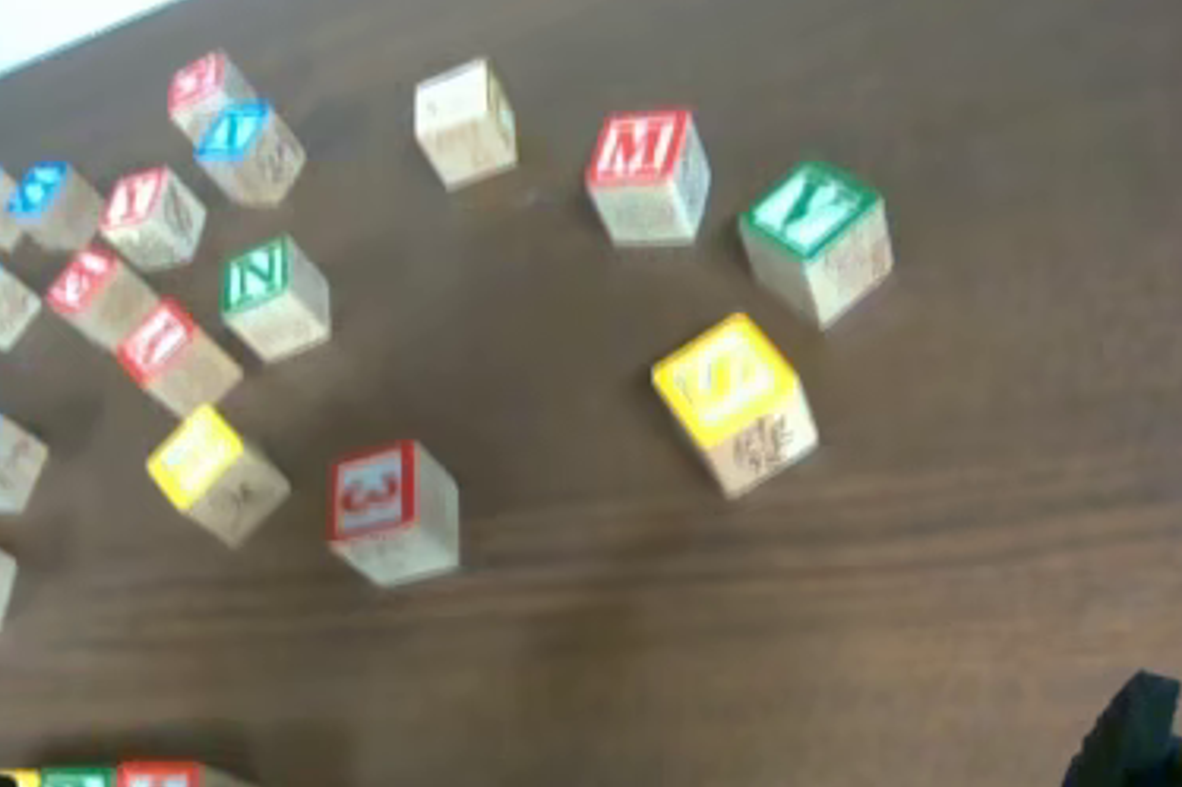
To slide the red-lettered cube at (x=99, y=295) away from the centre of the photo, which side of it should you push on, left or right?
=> right
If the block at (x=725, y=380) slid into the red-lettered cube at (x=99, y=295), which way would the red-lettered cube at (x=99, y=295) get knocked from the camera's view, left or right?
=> left
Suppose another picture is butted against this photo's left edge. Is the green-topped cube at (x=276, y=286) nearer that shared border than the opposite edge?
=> yes
